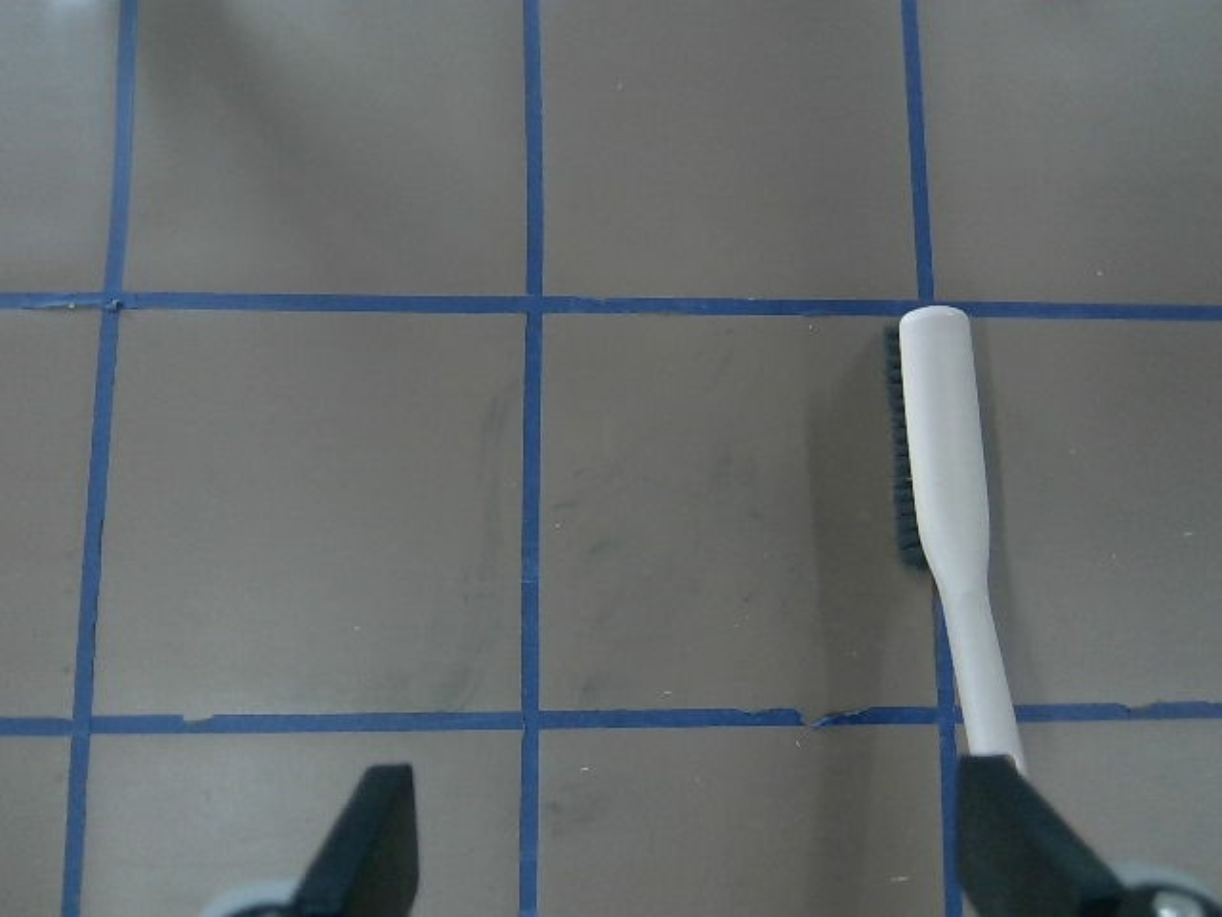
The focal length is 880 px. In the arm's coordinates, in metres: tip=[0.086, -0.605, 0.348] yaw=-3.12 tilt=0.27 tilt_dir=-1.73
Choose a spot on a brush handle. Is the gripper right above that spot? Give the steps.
Brush handle: at (936, 335)
Going straight down, the gripper lands at: (610, 666)
Error right in the image ≈ 0.177 m
Error up in the image ≈ 0.176 m
Image right, in the arm's axes = (cos(yaw), sin(yaw)) = (cos(-3.12), sin(-3.12)) = (-1.000, -0.022)
Image up, in the arm's axes = (-sin(yaw), cos(yaw)) = (0.022, -1.000)
Move = error right × image right + error up × image up = 0.177 × (-1.000, -0.022) + 0.176 × (0.022, -1.000) = (-0.173, -0.180) m
Target = tip + move = (0.086, -0.605) + (-0.173, -0.180) = (-0.087, -0.785) m
Distance to move = √((-0.173)² + (-0.180)²) = 0.250 m
Lined up (within 0.02 m)? 0.250 ≥ 0.02, so no
